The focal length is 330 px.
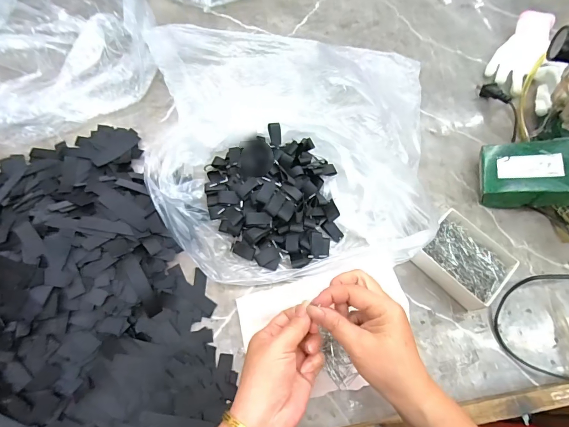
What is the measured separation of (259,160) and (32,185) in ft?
1.00

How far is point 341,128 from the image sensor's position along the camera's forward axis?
1.542 ft

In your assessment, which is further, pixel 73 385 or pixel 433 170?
pixel 433 170

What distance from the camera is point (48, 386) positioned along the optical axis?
12.75 inches

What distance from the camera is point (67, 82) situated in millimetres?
498

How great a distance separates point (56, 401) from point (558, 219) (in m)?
0.63

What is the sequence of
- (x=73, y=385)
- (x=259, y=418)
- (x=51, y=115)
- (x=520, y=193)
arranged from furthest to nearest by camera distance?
(x=51, y=115), (x=520, y=193), (x=73, y=385), (x=259, y=418)

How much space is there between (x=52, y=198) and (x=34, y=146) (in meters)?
0.12

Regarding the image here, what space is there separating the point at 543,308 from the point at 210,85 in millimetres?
560

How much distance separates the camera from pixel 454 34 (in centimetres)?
61.8

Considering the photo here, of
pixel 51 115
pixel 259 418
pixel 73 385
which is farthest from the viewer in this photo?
pixel 51 115

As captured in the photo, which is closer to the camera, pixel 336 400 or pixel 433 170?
pixel 336 400

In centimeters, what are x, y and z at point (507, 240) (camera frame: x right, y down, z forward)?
(30.8, 3.7, 45.7)

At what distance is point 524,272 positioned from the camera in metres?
0.44

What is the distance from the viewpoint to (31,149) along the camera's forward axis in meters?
0.47

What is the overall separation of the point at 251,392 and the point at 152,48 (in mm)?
472

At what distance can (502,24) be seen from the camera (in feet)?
2.01

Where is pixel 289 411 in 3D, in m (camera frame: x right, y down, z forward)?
(0.004, 0.162, 0.272)

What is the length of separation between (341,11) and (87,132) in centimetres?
48.9

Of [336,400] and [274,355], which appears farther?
[336,400]

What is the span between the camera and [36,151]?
0.47 m

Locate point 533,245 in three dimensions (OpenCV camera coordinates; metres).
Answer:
(0.341, 0.043, 0.453)

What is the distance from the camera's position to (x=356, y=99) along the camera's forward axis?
0.51 m
